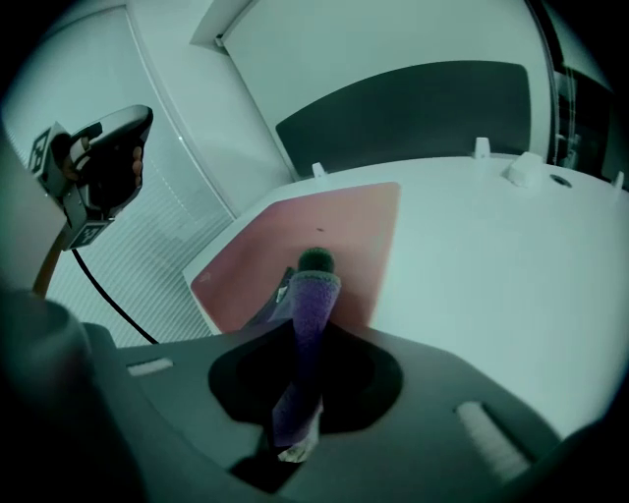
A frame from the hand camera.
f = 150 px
Which has the larger distance to the camera, the spot at pixel <332, 153> or the spot at pixel <247, 121>? Answer in JSON.
Answer:
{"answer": "spot at pixel <247, 121>"}
Tell me how far into the scene the spot at pixel <285, 218> sits, measured from the camera. In centimetres, please. Answer in JSON.
Answer:
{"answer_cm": 38.8}
Guess how far the spot at pixel <180, 251> is from the lens. In centimetres, please. Answer in JSON.
Answer:
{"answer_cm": 50.7}
Distance of the spot at pixel <420, 257> relative to the spot at pixel <180, 251>, in centimetres? Answer in JSON.
Answer:
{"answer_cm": 77.5}
Measure how far the spot at pixel <332, 153> and the spot at pixel <193, 224> are from each other. In centimetres, please. Answer in JSON.
Answer:
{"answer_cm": 63.5}
How much is the distance from the spot at pixel <285, 218> to the spot at pixel <313, 157>, in centimetres? Answer in JSON.
Answer:
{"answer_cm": 29.7}
Given the spot at pixel <420, 257> and the spot at pixel <193, 224>, return the one closer to the camera. Answer in JSON.
Answer:
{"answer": "spot at pixel <420, 257>"}
how about the spot at pixel <313, 157>, is it farther than 100cm from the camera
Answer in JSON.
Answer:
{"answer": false}
